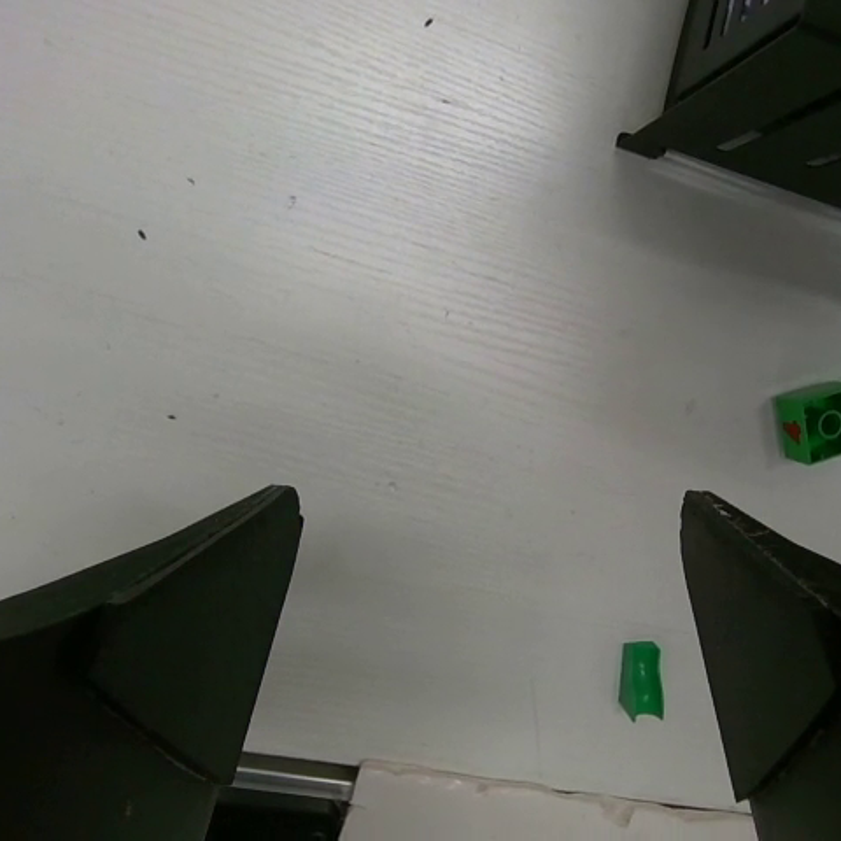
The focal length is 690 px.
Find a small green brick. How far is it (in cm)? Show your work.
Position in the image: (817, 416)
Edges: (814, 386), (825, 459)
Apparent span = √((825 - 814)² + (459 - 386)²) = 74 px
True span ≈ 3.5 cm
Distance = focal length · true span / apparent span = 690 · 3.5 / 74 = 32.6 cm
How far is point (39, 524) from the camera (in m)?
0.273
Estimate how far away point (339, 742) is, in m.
0.315
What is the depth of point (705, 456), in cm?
33.2
